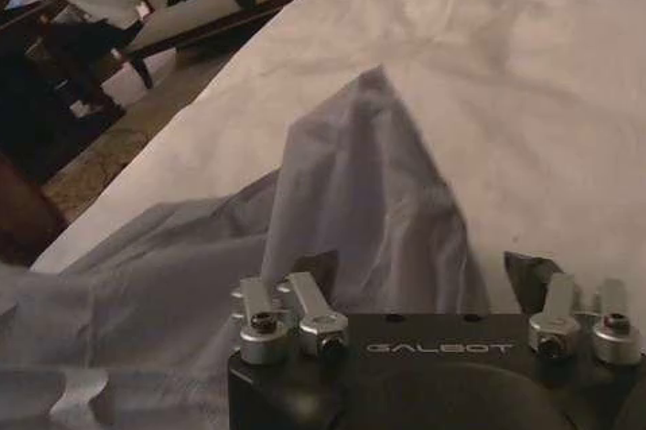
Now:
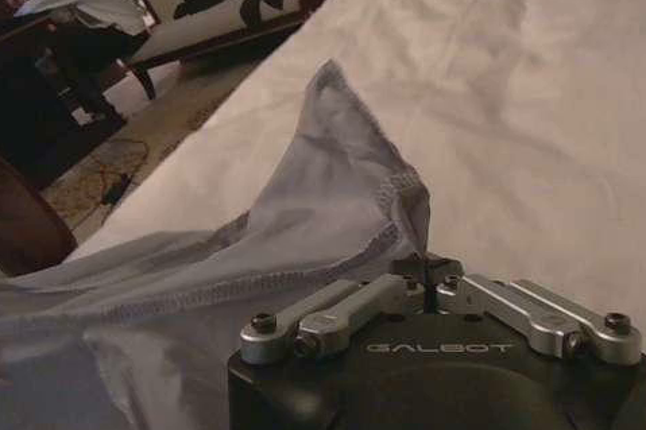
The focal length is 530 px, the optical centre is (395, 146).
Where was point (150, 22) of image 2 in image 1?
[144, 12]
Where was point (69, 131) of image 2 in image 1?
[68, 125]
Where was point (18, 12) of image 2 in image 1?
[8, 5]
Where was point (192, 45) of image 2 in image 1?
[187, 31]
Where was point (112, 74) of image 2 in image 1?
[109, 67]
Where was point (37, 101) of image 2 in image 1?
[34, 95]
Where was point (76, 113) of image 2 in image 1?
[74, 107]
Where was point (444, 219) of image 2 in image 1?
[449, 173]
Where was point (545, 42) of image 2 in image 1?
out of view
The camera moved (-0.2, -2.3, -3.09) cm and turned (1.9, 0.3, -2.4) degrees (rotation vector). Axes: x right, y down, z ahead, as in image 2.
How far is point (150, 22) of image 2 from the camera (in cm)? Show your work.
Same point in image 1: (144, 12)
Lens distortion: small
With the camera's turn undone = (144, 12) rotated by (-1.9, -0.3, 2.4) degrees = (148, 20)
Parallax in x = 148 - 150 = -2 px, too small to triangulate
Depth: about 433.1 cm
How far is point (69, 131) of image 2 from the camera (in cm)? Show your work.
Same point in image 1: (68, 125)
Lens distortion: small
With the camera's turn undone = (68, 125) rotated by (-1.9, -0.3, 2.4) degrees = (65, 129)
Parallax in x = 65 - 69 = -4 px, too small to triangulate
Depth: about 352.2 cm
